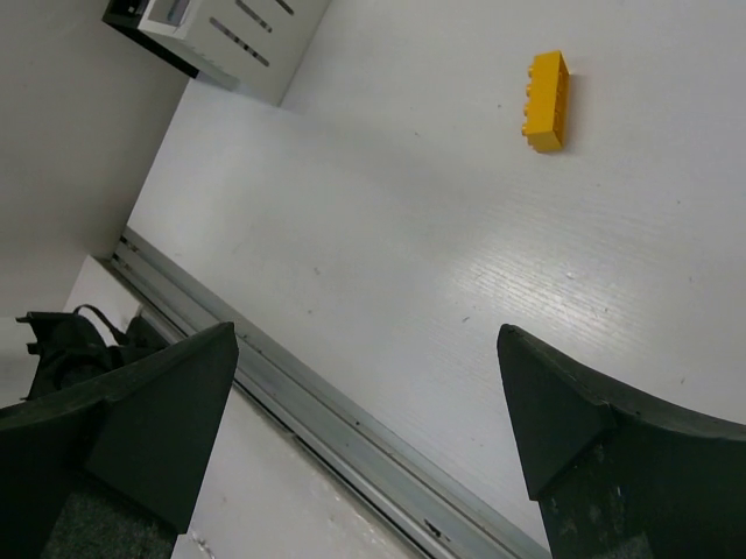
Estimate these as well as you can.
I need the length of the yellow lego located at 548,92.
A) 7.0 cm
B) 3.6 cm
C) 13.7 cm
Answer: A)
